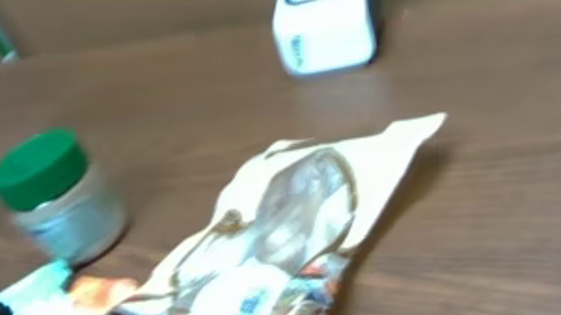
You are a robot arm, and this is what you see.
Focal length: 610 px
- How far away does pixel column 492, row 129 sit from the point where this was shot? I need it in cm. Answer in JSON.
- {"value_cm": 40.5}
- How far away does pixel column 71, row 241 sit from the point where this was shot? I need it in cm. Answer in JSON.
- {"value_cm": 43.8}
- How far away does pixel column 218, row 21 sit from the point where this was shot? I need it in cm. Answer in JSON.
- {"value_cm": 78.0}
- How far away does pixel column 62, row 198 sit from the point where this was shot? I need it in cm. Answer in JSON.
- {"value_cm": 42.3}
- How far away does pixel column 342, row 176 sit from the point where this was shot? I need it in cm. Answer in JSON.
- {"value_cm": 36.2}
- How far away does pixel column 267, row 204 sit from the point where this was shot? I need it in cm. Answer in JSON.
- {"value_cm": 38.3}
